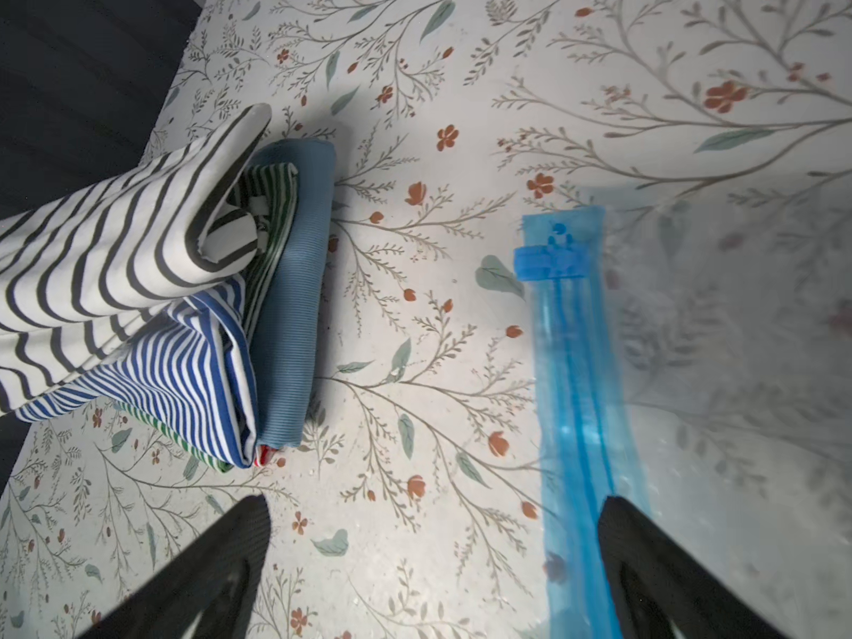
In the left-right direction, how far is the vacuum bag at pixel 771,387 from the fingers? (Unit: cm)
13.6 cm right

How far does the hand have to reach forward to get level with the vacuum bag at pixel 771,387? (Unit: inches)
2.3 in

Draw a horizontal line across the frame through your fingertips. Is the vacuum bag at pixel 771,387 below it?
no

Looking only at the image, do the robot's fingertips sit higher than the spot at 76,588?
yes

